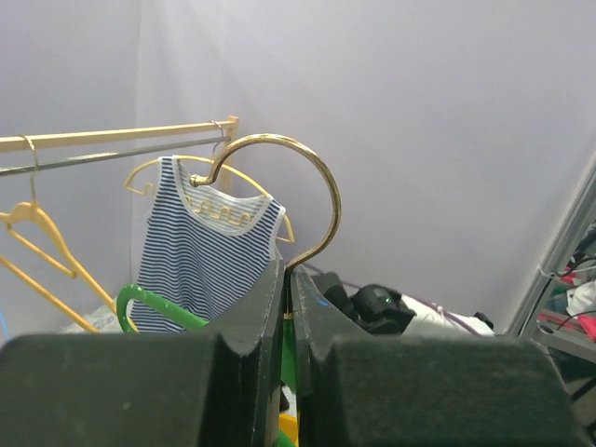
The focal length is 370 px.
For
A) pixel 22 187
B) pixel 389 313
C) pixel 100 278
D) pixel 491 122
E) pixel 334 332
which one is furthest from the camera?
pixel 100 278

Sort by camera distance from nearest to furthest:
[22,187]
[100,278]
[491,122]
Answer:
[491,122], [22,187], [100,278]

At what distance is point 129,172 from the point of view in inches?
40.52

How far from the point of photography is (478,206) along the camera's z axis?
0.749 meters

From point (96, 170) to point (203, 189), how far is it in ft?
1.080

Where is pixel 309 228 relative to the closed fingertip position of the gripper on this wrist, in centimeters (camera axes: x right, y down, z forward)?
(4.6, -1.4, 72.3)

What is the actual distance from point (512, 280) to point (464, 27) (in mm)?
518

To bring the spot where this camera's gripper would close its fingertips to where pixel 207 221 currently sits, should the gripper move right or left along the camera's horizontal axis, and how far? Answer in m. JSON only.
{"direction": "left", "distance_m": 0.182}

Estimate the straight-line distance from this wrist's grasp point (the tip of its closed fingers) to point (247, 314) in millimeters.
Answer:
60

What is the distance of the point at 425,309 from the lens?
56.3 centimetres

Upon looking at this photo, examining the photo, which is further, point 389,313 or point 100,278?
point 100,278

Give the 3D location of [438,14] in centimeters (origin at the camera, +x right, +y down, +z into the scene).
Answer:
(27.0, -38.8, 66.0)

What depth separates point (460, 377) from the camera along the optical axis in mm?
31

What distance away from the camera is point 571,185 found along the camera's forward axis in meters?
0.688

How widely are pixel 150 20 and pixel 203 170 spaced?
36.0 centimetres

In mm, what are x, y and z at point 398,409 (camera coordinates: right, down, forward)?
(9, 15, 31)

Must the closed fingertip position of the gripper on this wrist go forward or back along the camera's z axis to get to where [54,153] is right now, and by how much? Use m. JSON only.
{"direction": "forward", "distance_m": 0.342}

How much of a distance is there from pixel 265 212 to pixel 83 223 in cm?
51.2

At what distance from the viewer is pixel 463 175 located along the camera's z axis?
73.8cm

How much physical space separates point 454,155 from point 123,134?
1.992 feet

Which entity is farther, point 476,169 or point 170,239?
point 170,239

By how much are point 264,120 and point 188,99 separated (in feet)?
0.653

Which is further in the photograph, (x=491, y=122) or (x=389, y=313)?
(x=491, y=122)

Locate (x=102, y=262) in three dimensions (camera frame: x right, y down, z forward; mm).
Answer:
(-535, 101, 1034)

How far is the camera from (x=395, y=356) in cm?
3.3

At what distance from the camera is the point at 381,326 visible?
0.522m

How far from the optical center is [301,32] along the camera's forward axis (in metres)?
0.737
